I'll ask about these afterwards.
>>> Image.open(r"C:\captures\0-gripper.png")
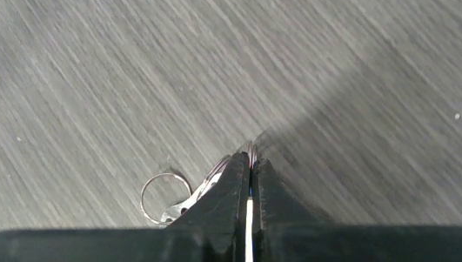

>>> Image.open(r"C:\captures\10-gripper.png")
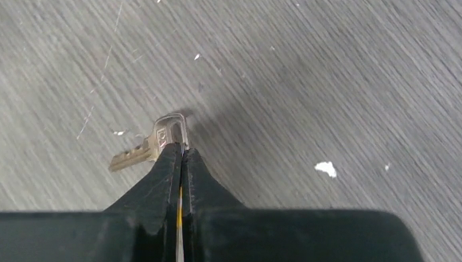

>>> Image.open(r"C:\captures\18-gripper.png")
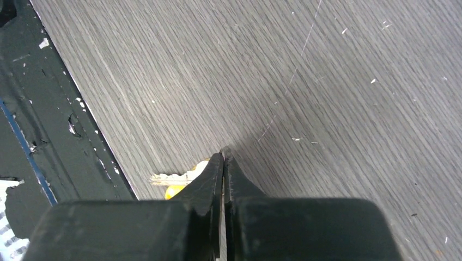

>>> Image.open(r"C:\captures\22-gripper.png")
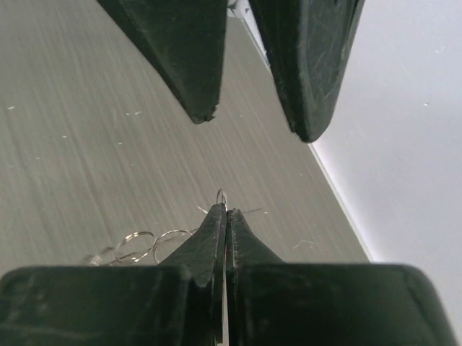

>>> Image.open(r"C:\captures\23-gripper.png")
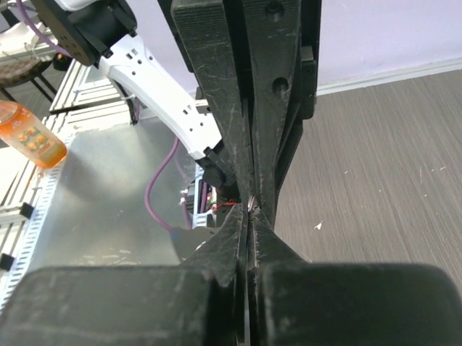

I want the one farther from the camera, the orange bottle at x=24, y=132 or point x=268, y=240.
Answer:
the orange bottle at x=24, y=132
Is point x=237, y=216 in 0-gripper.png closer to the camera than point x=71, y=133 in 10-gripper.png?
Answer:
yep
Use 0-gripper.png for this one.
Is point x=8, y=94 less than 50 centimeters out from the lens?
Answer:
yep
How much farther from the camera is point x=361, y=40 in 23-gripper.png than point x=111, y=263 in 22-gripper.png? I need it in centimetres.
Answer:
31.0 centimeters
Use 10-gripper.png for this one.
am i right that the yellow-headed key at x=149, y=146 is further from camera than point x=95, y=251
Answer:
yep
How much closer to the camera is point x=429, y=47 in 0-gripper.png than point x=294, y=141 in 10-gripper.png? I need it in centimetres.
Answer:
4.0 centimeters
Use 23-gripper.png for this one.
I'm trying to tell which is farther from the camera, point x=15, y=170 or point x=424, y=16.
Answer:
point x=15, y=170
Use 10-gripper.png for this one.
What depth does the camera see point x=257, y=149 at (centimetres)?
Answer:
17.3 centimeters
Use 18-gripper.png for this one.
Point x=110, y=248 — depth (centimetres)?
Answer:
3.1 centimeters
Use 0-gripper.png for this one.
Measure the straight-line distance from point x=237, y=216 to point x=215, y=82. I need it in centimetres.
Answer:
8.8 centimeters
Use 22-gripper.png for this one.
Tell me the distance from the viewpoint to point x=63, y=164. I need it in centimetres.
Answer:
40.0 centimeters
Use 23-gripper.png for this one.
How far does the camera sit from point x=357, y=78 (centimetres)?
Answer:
74.7 centimeters
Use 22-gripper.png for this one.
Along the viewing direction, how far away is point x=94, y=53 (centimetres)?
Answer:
49.9 centimeters
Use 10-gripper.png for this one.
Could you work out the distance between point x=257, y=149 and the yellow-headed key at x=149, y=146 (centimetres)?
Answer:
5.4 centimeters
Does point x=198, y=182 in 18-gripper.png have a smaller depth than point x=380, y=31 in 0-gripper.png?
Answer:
yep
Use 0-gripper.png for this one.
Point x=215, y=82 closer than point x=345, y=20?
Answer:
nope
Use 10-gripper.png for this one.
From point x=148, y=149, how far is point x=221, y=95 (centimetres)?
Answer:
4.7 centimeters
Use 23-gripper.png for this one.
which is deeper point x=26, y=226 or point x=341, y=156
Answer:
point x=26, y=226
